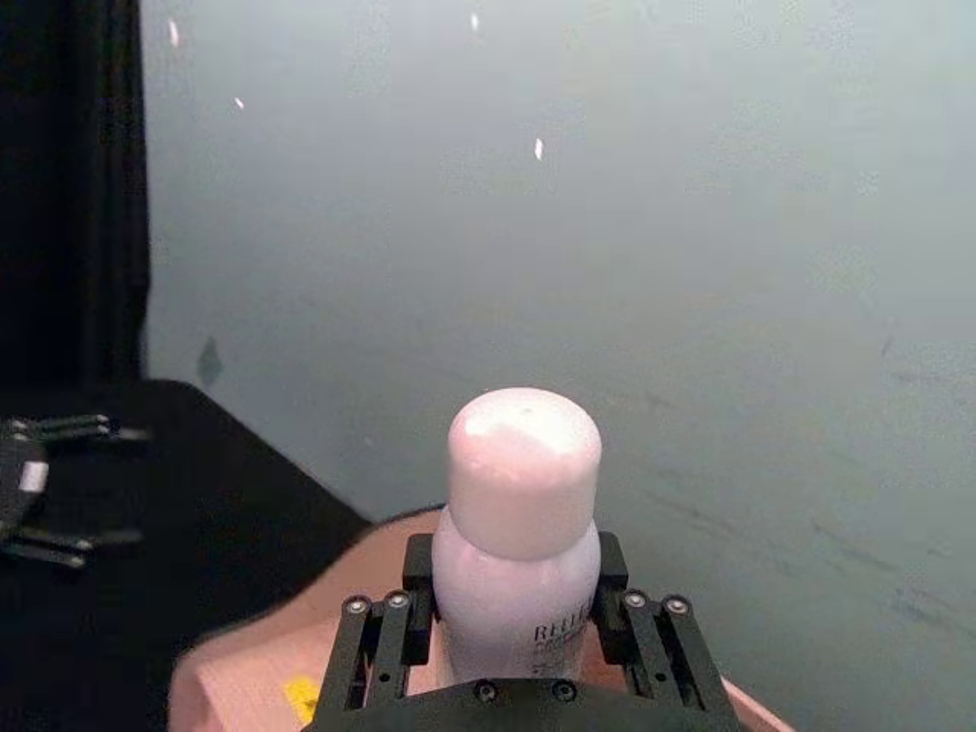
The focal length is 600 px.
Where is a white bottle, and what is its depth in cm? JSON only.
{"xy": [516, 542], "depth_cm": 12.5}
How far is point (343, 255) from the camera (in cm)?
58.6
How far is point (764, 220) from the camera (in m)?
0.324
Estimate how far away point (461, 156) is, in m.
0.467
